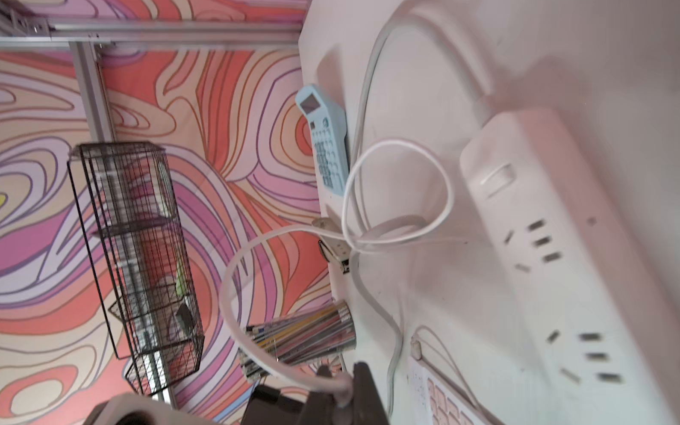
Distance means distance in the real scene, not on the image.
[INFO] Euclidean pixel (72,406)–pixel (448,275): 760 millimeters.
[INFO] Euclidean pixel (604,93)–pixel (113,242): 655 millimeters.
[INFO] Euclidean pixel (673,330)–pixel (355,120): 319 millimeters.
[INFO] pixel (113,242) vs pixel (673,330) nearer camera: Pixel (673,330).
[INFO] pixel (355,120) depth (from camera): 362 millimeters.
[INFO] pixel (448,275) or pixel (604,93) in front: Pixel (604,93).
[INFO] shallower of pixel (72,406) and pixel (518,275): Pixel (518,275).
